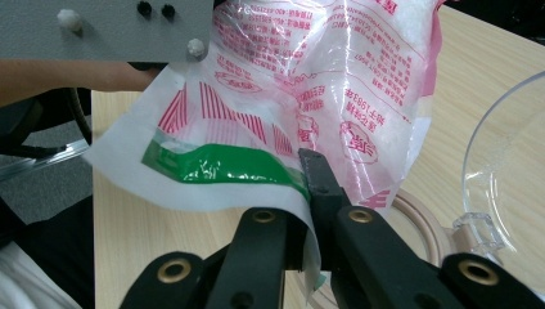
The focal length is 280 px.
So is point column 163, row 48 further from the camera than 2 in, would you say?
yes

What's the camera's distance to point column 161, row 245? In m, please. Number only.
0.255

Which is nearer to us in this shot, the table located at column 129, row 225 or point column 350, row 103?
point column 350, row 103

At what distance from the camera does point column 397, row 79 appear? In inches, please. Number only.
5.5

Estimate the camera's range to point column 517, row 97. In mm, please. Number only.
113

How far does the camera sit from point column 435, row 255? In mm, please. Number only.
136

